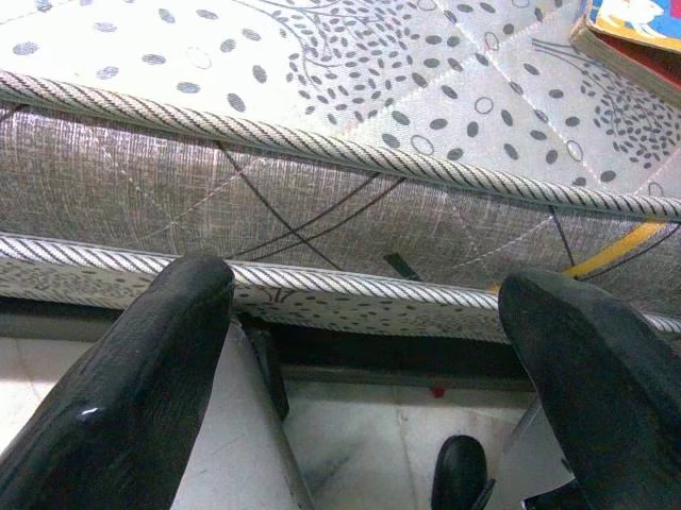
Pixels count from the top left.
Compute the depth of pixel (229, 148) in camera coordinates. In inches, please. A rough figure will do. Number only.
7
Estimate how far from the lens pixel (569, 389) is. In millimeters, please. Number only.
76
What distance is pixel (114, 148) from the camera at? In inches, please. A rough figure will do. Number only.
6
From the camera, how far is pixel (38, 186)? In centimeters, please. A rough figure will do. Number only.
17
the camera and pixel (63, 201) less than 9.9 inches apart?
yes
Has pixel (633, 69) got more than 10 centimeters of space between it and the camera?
yes
